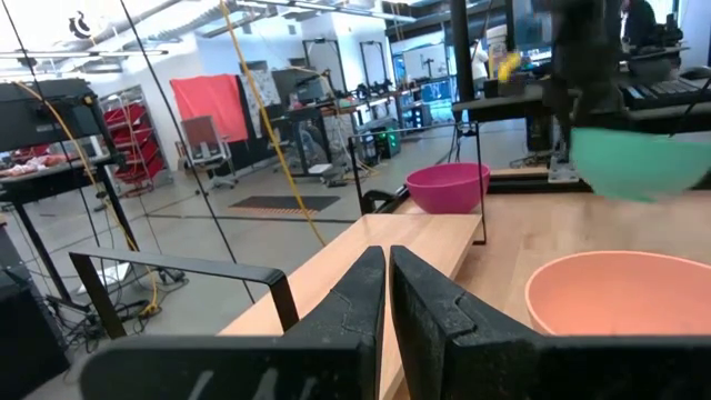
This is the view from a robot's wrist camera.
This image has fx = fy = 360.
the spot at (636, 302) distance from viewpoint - 30 cm
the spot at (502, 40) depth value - 108 cm
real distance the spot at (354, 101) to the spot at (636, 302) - 463 cm
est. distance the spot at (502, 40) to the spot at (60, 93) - 233 cm
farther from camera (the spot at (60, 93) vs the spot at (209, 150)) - the spot at (209, 150)
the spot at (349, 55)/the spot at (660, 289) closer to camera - the spot at (660, 289)
